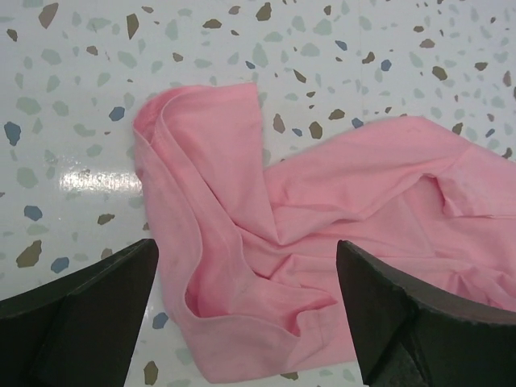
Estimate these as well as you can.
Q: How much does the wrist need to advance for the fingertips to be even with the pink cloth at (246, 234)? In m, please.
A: 0.082
